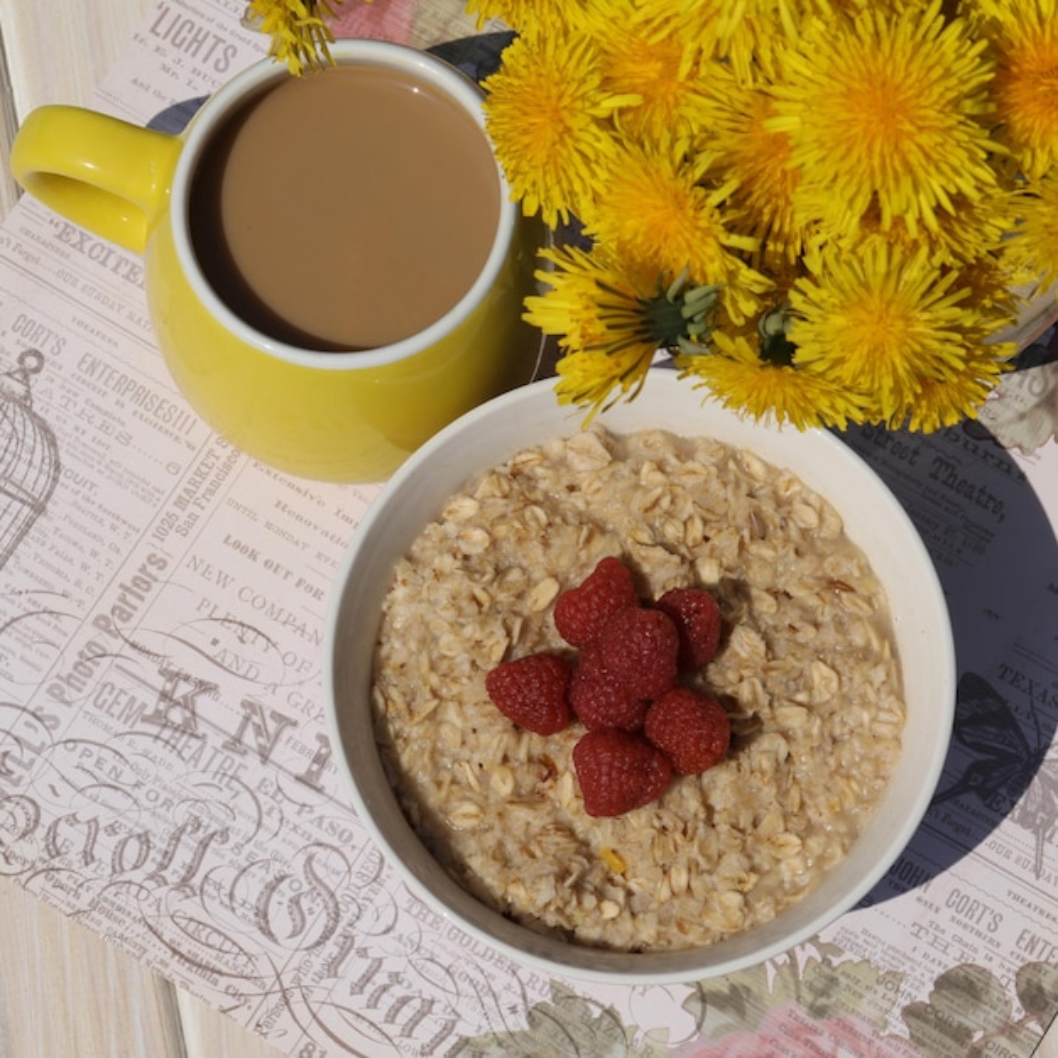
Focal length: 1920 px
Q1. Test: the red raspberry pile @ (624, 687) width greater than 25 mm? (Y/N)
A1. Y

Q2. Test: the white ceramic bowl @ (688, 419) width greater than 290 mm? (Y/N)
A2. N

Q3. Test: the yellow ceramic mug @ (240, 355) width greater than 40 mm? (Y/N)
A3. Y

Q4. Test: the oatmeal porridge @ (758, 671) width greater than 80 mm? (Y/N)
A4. Y

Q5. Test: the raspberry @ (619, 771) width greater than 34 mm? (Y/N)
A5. N

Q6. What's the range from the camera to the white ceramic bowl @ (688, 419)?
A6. 48 cm

